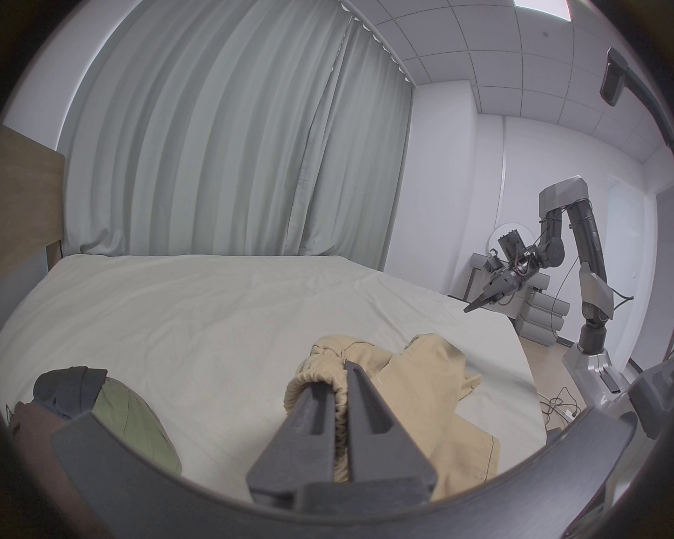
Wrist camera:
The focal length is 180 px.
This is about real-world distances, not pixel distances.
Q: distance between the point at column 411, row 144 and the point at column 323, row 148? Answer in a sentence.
The straight-line distance between the point at column 411, row 144 and the point at column 323, row 148 is 1.43 m.
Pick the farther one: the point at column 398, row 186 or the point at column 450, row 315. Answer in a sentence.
Ranking the point at column 398, row 186 and the point at column 450, row 315 by depth, the farther comes out as the point at column 398, row 186.
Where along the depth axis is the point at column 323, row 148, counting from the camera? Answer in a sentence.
The estimated depth of the point at column 323, row 148 from the camera is 1.21 m.
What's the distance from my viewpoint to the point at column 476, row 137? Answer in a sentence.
Measured from the camera, the point at column 476, row 137 is 1.76 m away.
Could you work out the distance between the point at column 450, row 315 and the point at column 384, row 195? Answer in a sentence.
The 3D distance between the point at column 450, row 315 and the point at column 384, row 195 comes to 1.58 m.
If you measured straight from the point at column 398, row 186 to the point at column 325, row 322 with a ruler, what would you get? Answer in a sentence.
The point at column 398, row 186 and the point at column 325, row 322 sit about 2.08 m from each other.
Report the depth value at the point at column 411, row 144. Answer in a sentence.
From the viewpoint of this photo, the point at column 411, row 144 is 1.92 m away.
